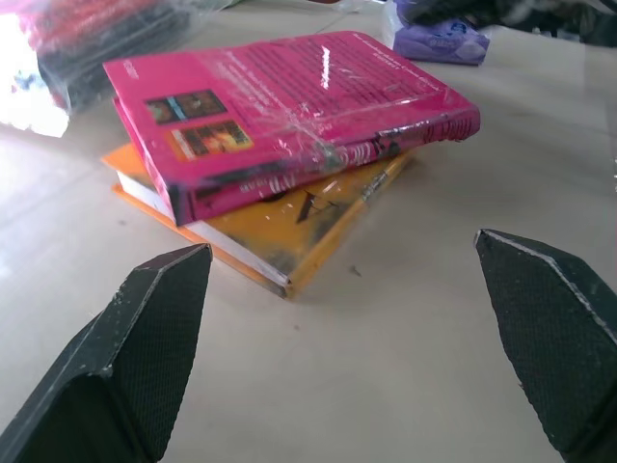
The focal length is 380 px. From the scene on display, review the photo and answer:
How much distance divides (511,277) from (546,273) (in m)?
0.01

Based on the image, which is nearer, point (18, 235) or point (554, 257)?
point (554, 257)

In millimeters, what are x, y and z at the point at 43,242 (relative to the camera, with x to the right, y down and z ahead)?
(-144, 5, 205)

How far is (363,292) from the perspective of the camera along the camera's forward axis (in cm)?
19.6

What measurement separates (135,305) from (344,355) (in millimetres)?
121

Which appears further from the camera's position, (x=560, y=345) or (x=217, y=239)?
(x=217, y=239)

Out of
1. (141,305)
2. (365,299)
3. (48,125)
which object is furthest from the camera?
(48,125)

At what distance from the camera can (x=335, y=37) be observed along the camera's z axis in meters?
0.34

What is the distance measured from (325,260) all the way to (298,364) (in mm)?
62

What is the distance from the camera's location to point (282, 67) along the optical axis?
0.925ft

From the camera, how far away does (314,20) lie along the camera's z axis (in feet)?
1.72

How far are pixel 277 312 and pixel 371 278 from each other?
5.4 centimetres

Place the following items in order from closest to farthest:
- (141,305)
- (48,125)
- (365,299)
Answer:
(141,305) → (365,299) → (48,125)

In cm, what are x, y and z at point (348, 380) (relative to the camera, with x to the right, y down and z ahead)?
(1.6, 6.2, 16.1)

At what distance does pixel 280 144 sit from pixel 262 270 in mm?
69

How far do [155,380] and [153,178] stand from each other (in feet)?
0.47

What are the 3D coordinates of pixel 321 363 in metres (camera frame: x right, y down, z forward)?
(0.005, 0.057, 0.166)

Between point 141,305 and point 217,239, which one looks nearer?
point 141,305

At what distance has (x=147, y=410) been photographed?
0.212ft

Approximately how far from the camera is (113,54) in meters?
0.32

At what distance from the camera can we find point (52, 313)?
0.17 m

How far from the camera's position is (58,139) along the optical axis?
274mm

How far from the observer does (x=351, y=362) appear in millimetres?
168
